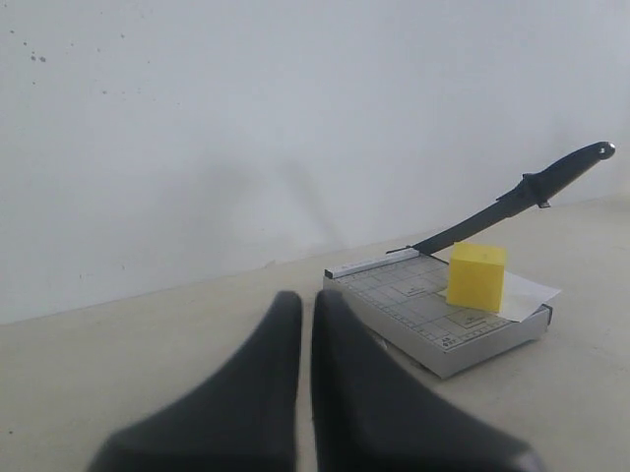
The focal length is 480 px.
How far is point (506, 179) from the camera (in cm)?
101.4
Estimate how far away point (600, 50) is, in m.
1.042
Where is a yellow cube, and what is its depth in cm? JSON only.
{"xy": [477, 265], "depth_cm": 55.8}
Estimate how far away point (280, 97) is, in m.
0.735
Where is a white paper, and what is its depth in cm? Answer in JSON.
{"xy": [524, 295], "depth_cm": 59.8}
